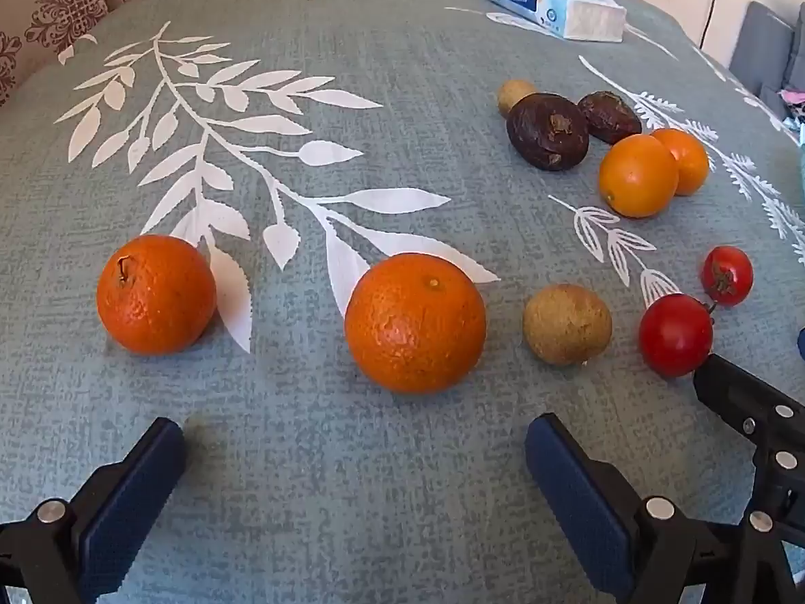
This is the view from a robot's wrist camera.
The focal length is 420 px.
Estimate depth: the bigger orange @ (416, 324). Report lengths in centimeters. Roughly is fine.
Roughly 10 cm from the viewpoint.
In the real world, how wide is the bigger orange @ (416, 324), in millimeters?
About 38 mm.
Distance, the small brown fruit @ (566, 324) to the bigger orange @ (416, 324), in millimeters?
My estimate is 47 mm.
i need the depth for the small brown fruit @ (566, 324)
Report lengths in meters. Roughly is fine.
Estimated at 0.11 m.
